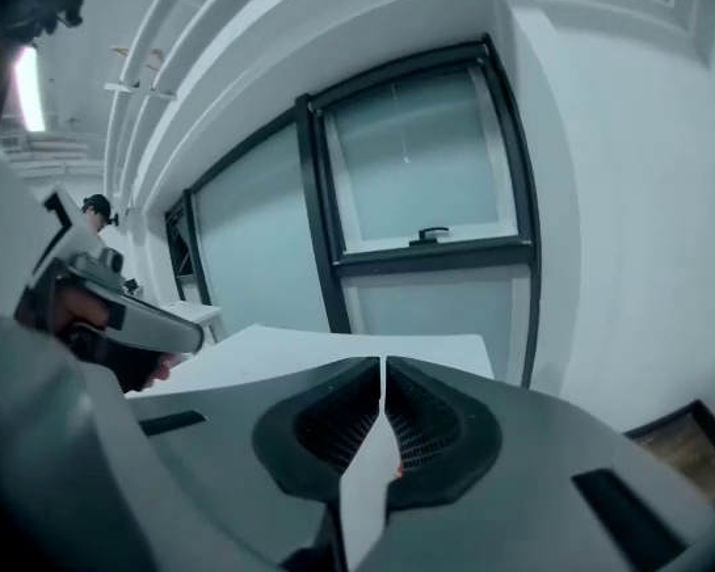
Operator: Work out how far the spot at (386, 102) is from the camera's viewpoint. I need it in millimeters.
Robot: 647
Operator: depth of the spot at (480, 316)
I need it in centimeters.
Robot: 75.3
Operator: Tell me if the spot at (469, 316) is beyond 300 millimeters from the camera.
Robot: yep
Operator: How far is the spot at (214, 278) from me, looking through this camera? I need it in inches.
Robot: 69.9
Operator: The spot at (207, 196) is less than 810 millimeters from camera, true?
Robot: nope
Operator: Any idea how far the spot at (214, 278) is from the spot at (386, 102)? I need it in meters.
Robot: 2.031
